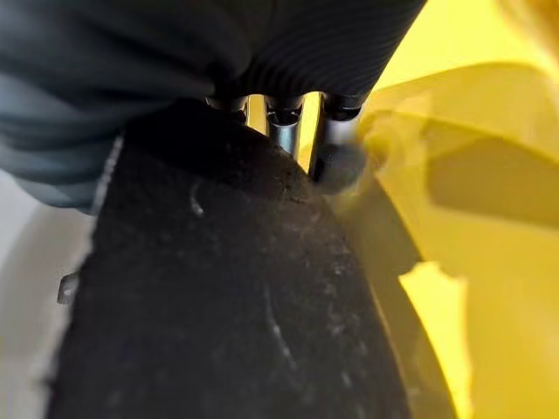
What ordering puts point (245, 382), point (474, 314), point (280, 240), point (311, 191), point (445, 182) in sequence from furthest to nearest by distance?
point (445, 182)
point (474, 314)
point (311, 191)
point (280, 240)
point (245, 382)

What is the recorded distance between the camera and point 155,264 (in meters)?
0.044

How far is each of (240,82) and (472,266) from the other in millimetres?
121

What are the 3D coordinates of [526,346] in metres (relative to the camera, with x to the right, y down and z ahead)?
(0.102, 0.049, 0.107)

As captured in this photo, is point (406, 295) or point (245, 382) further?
point (406, 295)

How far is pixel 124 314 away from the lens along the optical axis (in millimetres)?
37

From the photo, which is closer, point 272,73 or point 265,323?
point 265,323

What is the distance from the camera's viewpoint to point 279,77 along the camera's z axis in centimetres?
7.5

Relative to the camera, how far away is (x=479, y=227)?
126 mm

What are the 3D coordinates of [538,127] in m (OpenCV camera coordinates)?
(0.133, -0.046, 0.133)

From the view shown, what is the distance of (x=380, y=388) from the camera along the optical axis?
53mm

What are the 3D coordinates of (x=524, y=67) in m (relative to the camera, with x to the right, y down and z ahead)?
(0.134, -0.081, 0.141)

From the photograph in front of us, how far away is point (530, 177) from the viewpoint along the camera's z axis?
0.128 meters

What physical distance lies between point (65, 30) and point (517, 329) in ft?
0.530

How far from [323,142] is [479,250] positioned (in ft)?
0.275

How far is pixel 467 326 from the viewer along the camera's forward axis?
0.370 feet

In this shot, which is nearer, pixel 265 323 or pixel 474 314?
pixel 265 323

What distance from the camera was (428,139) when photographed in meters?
0.156

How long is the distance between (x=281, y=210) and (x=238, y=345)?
1.35 inches

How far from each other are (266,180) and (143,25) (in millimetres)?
40

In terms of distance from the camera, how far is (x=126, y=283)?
0.040 m

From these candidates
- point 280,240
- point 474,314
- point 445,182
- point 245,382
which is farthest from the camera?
point 445,182

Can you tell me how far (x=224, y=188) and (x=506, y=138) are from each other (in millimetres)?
160
